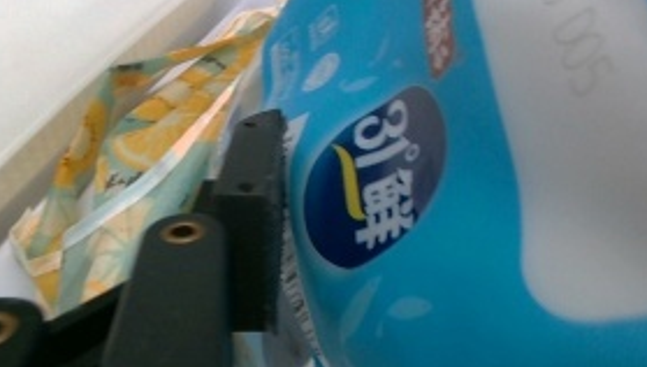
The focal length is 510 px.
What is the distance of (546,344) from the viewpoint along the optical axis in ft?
0.194

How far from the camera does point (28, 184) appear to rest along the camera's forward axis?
0.240 m

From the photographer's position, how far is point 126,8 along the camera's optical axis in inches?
12.33

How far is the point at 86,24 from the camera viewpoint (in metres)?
0.298

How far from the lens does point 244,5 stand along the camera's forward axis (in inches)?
13.88

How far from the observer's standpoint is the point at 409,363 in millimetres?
80

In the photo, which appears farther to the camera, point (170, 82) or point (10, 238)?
point (170, 82)

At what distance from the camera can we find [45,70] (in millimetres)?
274

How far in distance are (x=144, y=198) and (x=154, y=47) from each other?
0.126 metres

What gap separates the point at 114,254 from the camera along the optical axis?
0.194 metres

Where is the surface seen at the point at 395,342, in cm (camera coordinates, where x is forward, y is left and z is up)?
(7.4, -1.0, -2.3)

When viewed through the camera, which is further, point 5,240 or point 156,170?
point 5,240

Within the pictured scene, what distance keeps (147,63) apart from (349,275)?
0.695 feet

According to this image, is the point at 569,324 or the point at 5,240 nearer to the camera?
the point at 569,324

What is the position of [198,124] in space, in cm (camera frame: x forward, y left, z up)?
(22.0, 5.6, 2.6)

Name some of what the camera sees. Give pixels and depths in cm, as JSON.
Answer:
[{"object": "round dark-blue logo", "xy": [374, 180], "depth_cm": 8.3}]

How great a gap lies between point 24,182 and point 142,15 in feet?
0.453
